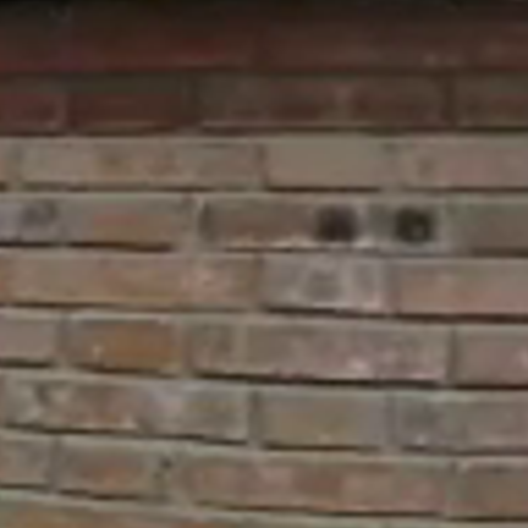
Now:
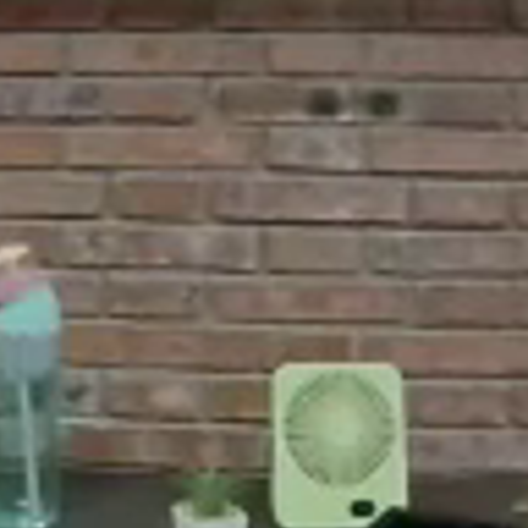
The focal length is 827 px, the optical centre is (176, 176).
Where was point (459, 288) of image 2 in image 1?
[514, 469]
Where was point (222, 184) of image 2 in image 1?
[205, 329]
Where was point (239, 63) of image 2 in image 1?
[228, 174]
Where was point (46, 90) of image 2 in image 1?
out of view
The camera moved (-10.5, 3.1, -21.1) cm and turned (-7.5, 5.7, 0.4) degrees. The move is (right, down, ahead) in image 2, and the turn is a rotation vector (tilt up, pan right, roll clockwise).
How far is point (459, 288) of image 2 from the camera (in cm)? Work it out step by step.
Match in image 1: (514, 469)
Lens distortion: too large to triangulate
Depth by eye ≈ 95.5 cm
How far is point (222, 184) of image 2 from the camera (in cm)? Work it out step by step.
Match in image 1: (205, 329)
Lens distortion: small
Corrected for the turn = (205, 329) rotated by (7.5, -5.7, -0.4) degrees = (123, 219)
Shift in x = 123 - 222 = -99 px
Pixels from centre = 123 - 176 = -53 px
Depth = (focal length × move right - pixels from centre × move ahead) / shift = (827 × (-10.5) - (-53) × (-21.1)) / (-99) = (-8683.5 - 1118.3) / (-99) = -9801.8 / (-99) = 99.0 cm
